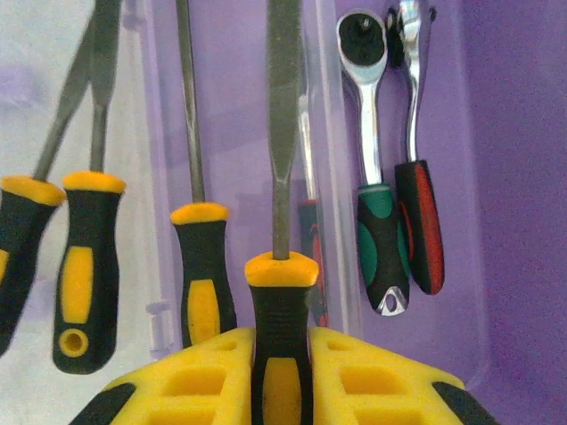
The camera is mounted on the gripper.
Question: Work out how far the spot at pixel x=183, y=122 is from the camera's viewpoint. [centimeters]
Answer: I'd estimate 18.6 cm.

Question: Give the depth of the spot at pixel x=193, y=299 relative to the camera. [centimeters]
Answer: Estimated at 9.8 cm.

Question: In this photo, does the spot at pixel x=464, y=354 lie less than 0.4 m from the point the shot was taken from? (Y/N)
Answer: Y

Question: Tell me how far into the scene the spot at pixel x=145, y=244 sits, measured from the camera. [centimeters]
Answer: Close to 18.6 cm.

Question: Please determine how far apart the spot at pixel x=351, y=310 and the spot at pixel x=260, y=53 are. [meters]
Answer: Just about 0.144 m.

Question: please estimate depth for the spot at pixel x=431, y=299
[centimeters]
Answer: Close to 18.7 cm.

